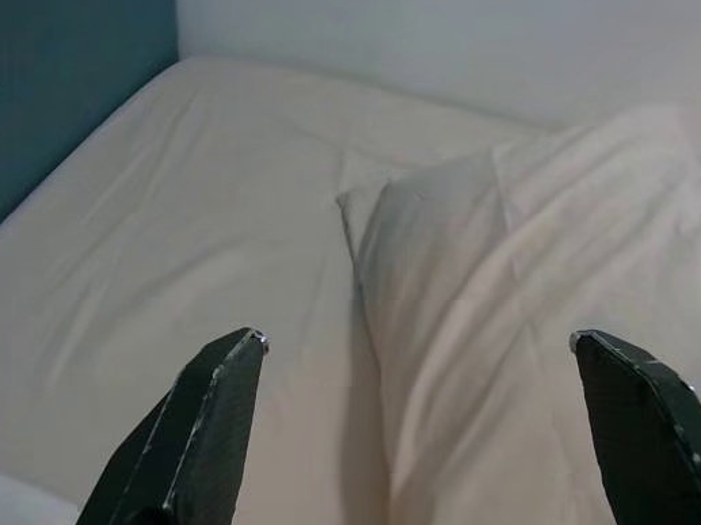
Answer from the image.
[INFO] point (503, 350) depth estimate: 0.39m
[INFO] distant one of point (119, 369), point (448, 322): point (119, 369)
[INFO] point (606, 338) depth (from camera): 0.10m
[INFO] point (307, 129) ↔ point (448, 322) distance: 0.55m
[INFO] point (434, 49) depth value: 0.97m
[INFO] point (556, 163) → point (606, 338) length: 0.48m
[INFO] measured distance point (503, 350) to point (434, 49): 0.73m
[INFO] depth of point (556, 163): 0.54m
